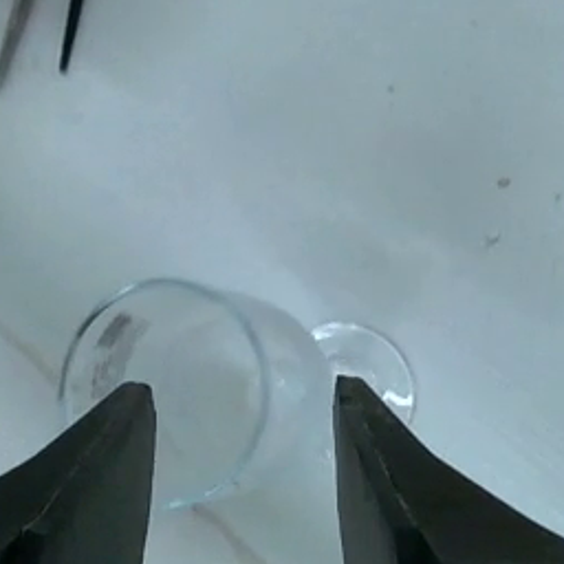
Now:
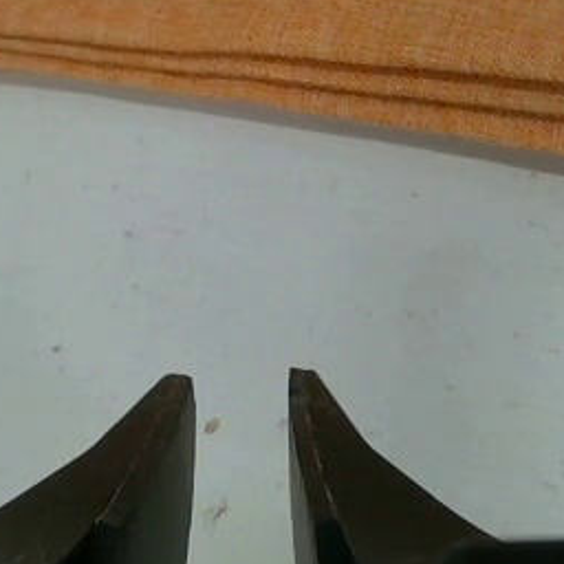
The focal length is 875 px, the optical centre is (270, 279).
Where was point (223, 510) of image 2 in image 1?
[498, 239]
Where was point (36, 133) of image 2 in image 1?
out of view
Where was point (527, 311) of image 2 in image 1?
out of view
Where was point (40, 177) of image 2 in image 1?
out of view
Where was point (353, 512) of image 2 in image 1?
on the gripper
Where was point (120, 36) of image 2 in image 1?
out of view
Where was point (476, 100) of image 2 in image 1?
out of view
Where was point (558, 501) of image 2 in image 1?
out of view
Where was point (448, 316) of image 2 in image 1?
out of view
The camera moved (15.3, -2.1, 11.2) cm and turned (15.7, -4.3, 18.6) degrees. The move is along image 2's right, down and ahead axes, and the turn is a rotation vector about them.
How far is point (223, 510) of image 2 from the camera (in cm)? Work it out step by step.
Match in image 1: (498, 239)
Lens distortion: small
Without the rotation = (498, 239) rotated by (-15.7, 4.3, -18.6) degrees = (586, 394)
Shift in x = 586 − 223 = 363 px
Pixels from centre = 586 − 270 = 316 px
Depth = (focal length × move right − pixels from centre × move ahead) / shift = (875 × 15.3 − 316 × 11.2) / 363 = (13387.5 − 3539.2) / 363 = 9848.3 / 363 = 27.1 cm
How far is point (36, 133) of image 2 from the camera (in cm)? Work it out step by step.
Match in image 1: out of view, so can't triangulate
Depth ≈ 34.5 cm
